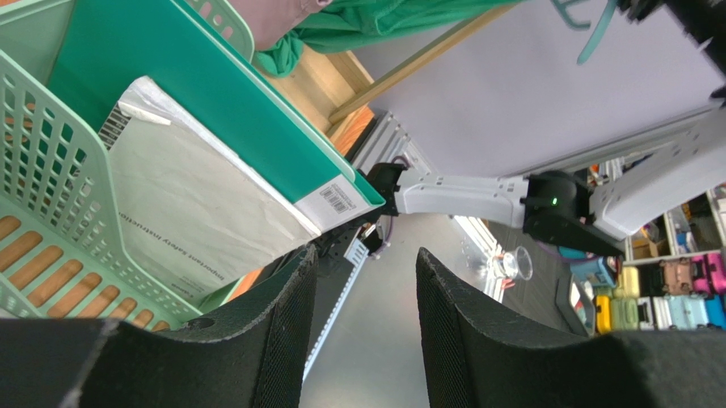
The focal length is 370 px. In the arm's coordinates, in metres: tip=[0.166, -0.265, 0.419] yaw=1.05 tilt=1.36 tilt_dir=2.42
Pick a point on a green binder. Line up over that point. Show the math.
Green binder: pixel (134, 38)
Where the gripper would land: (137, 323)
Error right in the picture: about -0.094 m
Error up in the picture: about 0.160 m
Picture right, in the arm's axes = (cos(yaw), sin(yaw)) = (cos(1.05), sin(1.05)) = (0.498, 0.867)
Picture up, in the arm's axes = (-sin(yaw), cos(yaw)) = (-0.867, 0.498)
Move = error right * picture right + error up * picture up = -0.094 * (0.498, 0.867) + 0.160 * (-0.867, 0.498) = (-0.186, -0.002) m
Target = tip + move = (0.166, -0.265) + (-0.186, -0.002) = (-0.020, -0.267) m
Length of the move = sqrt((-0.186)^2 + (-0.002)^2) = 0.186 m
Already lined up (within 0.02 m)? 0.186 >= 0.02, so no
